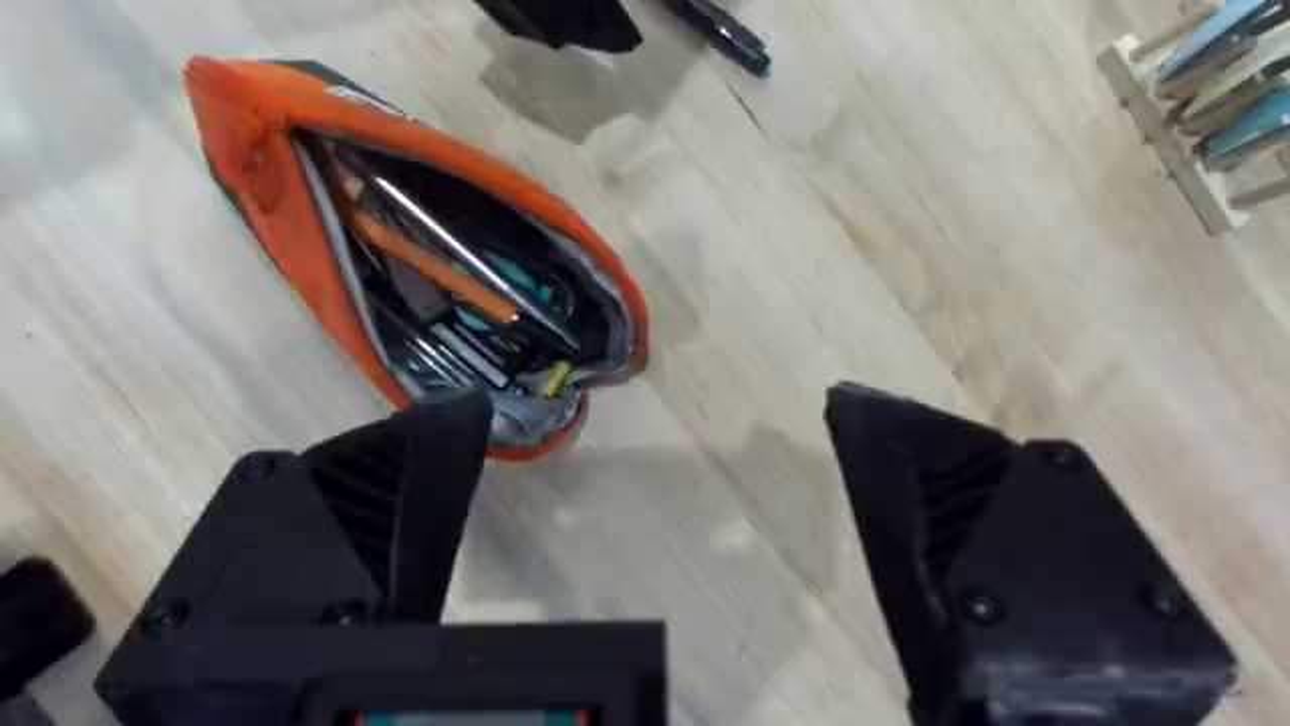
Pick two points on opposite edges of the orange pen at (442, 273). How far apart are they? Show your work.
Actual span ≈ 8.8 cm
Edge pixels: (349, 215), (514, 319)
Span in pixels = √((514 − 349)² + (319 − 215)²) = 195 px
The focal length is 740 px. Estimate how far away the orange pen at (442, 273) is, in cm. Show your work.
Distance from the camera = focal length × actual span ÷ span in pixels = 740 × 8.8 ÷ 195 = 33.4 cm
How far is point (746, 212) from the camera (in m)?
0.398
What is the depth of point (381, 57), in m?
0.381
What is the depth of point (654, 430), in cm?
38.3
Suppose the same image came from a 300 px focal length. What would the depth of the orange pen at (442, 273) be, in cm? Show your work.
Distance from the camera = focal length × actual span ÷ span in pixels = 300 × 8.8 ÷ 195 = 13.5 cm
